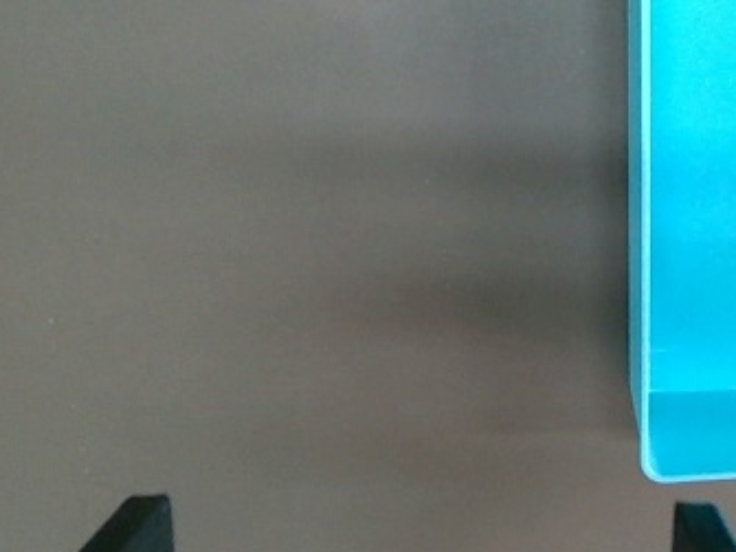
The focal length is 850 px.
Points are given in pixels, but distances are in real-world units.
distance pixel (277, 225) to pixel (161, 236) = 80 mm
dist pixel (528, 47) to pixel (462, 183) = 99 mm
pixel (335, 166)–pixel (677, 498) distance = 343 mm
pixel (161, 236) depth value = 599 mm
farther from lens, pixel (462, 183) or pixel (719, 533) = pixel (462, 183)
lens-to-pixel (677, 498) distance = 606 mm
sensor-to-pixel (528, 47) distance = 527 mm
